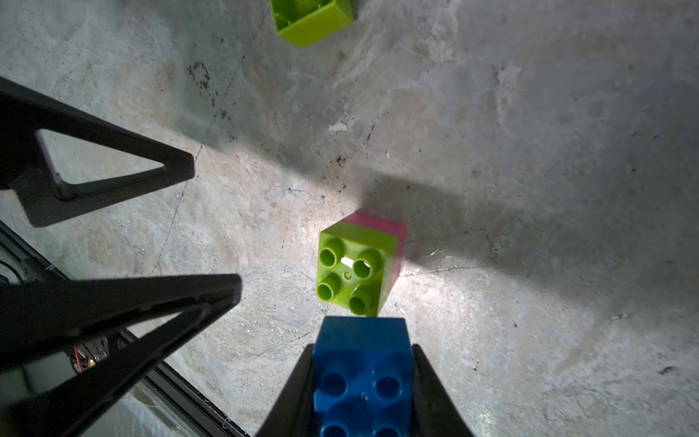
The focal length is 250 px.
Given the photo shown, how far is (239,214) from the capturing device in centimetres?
18.3

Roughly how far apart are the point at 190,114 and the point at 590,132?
8.99 inches

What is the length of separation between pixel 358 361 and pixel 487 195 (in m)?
0.089

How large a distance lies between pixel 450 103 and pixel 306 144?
80 mm

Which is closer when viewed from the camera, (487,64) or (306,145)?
(487,64)

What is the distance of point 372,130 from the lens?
0.131 metres

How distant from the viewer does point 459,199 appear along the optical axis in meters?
0.121

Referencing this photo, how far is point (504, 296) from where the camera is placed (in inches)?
4.84

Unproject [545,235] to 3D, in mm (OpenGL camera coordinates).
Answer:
(89, -7, -110)

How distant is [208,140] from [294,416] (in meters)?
0.174

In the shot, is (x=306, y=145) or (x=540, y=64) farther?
(x=306, y=145)

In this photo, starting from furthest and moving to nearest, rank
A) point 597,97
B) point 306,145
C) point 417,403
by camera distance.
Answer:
1. point 306,145
2. point 597,97
3. point 417,403

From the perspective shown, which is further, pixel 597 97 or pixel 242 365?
pixel 242 365

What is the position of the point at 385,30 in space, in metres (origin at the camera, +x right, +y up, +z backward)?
(0.018, 0.084, -0.118)

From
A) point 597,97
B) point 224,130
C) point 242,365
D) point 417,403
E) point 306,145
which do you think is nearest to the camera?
point 417,403

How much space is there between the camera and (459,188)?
0.120m

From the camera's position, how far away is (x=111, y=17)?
191 millimetres

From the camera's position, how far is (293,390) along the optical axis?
0.239 feet

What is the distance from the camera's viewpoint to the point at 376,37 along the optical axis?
0.120 meters

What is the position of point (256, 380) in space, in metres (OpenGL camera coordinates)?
(-0.080, -0.131, -0.221)

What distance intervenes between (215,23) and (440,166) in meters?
0.159

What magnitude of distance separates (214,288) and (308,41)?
0.117m

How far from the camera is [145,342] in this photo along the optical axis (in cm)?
10.3
